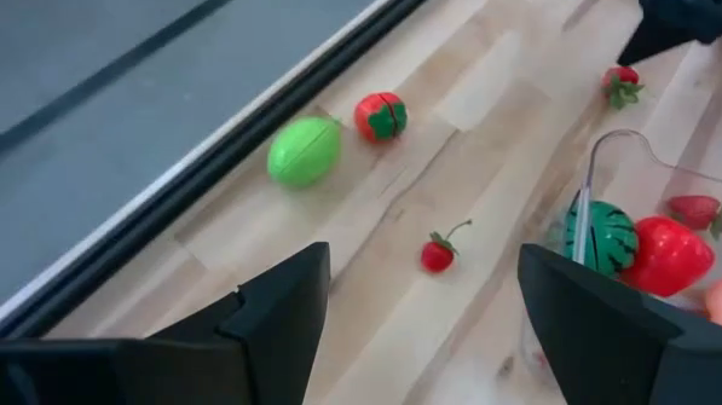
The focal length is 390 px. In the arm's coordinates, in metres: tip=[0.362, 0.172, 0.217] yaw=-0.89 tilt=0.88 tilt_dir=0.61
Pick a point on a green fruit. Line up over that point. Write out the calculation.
Green fruit: at (305, 151)
Going straight down, the gripper lands at: (382, 357)
Error right in the picture: about -0.066 m
Error up in the picture: about 0.146 m
Picture right, in the arm's axes = (cos(yaw), sin(yaw)) = (cos(-0.89), sin(-0.89)) = (0.629, -0.777)
Picture up, in the arm's axes = (-sin(yaw), cos(yaw)) = (0.777, 0.629)
Move = error right * picture right + error up * picture up = -0.066 * (0.629, -0.777) + 0.146 * (0.777, 0.629) = (0.072, 0.143) m
New position = tip + move = (0.362, 0.172) + (0.072, 0.143) = (0.434, 0.315) m
Distance to move = sqrt(0.072^2 + 0.143^2) = 0.160 m
Lined up to begin with (within 0.02 m)? 0.160 >= 0.02, so no
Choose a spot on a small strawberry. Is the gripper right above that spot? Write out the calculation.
Small strawberry: at (622, 86)
Going straight down, the gripper lands at: (382, 357)
Error right in the picture: about 0.236 m
Error up in the picture: about 0.247 m
Picture right, in the arm's axes = (cos(yaw), sin(yaw)) = (cos(-0.89), sin(-0.89)) = (0.629, -0.777)
Picture up, in the arm's axes = (-sin(yaw), cos(yaw)) = (0.777, 0.629)
Move = error right * picture right + error up * picture up = 0.236 * (0.629, -0.777) + 0.247 * (0.777, 0.629) = (0.340, -0.028) m
New position = tip + move = (0.362, 0.172) + (0.340, -0.028) = (0.702, 0.144) m
Distance to move = sqrt(0.340^2 + (-0.028)^2) = 0.341 m
Lined up (within 0.02 m)? 0.341 >= 0.02, so no
